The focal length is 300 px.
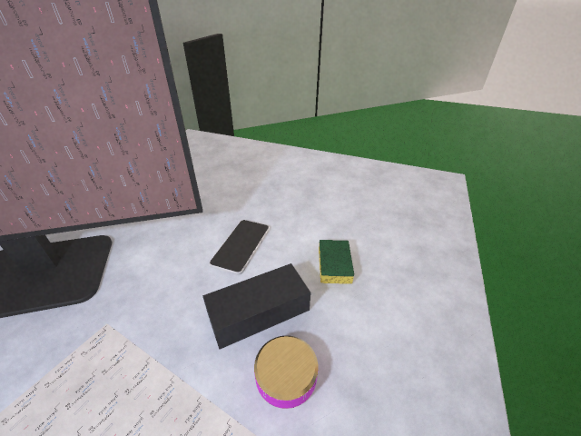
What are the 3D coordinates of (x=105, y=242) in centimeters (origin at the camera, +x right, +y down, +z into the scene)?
(-37.5, 5.1, 61.3)

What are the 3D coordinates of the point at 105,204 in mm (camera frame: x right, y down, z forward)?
(-305, -22, 498)

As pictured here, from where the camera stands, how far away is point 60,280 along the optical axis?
0.537 meters

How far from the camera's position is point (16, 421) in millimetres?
376

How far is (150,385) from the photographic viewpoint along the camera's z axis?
0.409 meters

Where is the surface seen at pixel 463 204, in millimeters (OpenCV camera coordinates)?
(425, -32, 741)

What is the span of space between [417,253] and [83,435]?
0.593 meters

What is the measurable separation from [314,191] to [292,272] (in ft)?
1.082

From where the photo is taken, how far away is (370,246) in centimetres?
62.4

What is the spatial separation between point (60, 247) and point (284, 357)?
1.667 feet

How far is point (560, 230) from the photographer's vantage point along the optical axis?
2.011 m

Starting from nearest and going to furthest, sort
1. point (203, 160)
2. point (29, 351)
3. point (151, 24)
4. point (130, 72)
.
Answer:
point (151, 24) < point (130, 72) < point (29, 351) < point (203, 160)

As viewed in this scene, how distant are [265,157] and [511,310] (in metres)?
1.484

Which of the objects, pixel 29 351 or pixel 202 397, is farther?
pixel 29 351

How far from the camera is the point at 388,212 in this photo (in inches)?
28.19

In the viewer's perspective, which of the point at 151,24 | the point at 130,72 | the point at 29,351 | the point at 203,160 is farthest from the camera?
the point at 203,160

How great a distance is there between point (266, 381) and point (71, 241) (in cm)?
50.4

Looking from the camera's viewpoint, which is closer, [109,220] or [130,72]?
[130,72]

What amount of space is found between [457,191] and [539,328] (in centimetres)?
116.8

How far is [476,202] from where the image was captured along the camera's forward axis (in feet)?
7.408

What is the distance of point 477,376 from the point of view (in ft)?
1.383

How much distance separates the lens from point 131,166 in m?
0.470
